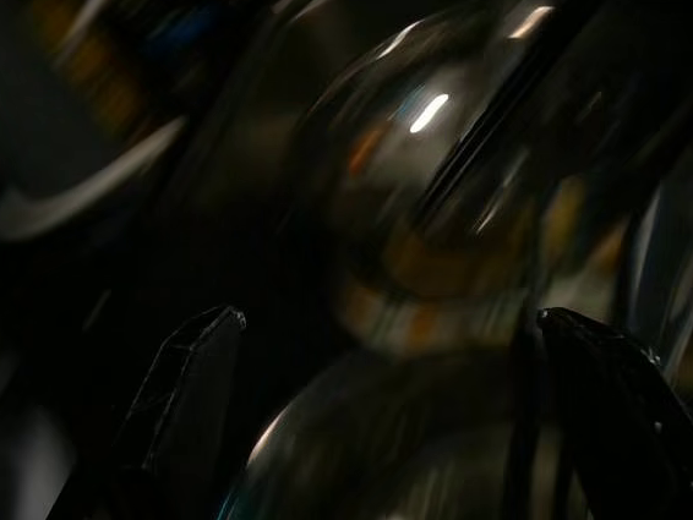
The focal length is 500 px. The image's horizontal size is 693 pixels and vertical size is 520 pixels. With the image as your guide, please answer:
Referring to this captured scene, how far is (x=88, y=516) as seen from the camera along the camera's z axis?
0.06m

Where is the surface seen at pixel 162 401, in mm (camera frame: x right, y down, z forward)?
(-28, 22, 76)

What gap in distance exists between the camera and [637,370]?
3.08 inches

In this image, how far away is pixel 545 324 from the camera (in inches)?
4.24

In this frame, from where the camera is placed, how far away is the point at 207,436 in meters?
0.09

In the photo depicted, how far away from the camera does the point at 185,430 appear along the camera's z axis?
3.05 inches

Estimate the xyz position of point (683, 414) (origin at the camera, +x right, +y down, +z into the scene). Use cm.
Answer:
(4.8, 2.2, 7.1)

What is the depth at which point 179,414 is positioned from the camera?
0.247ft

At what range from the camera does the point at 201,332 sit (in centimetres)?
9.2

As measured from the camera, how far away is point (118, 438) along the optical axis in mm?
71

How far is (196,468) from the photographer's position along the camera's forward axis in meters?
0.08
